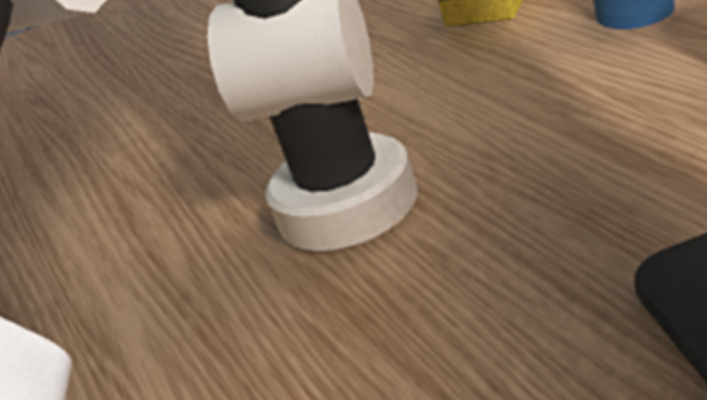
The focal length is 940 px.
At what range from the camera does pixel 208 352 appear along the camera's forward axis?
55.9 centimetres

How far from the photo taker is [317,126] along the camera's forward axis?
579 mm

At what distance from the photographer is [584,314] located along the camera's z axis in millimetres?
489

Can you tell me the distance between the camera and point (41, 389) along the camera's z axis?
0.731 feet

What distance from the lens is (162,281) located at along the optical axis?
25.15 inches
